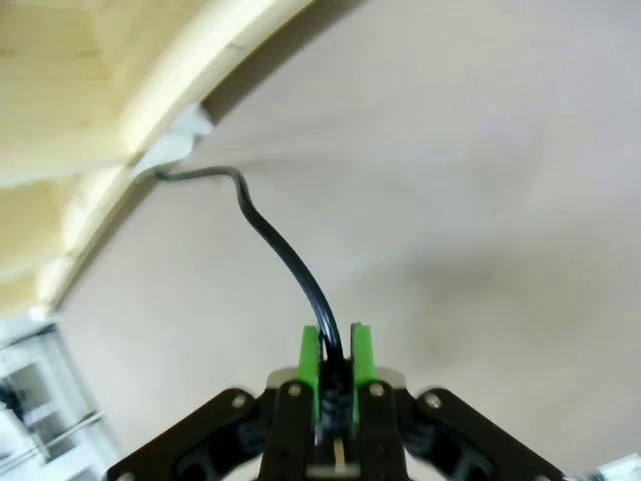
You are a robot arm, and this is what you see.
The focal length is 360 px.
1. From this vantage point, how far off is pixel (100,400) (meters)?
Roughly 0.586 m.
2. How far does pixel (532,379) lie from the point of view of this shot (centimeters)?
Somewhere near 21.2 cm.
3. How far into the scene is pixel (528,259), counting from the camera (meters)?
I'd say 0.200 m.
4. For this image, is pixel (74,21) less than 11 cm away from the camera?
no
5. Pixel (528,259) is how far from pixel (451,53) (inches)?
roughly 5.4 in
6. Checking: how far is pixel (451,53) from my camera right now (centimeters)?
Pixel (451,53) sits about 19.2 cm away.
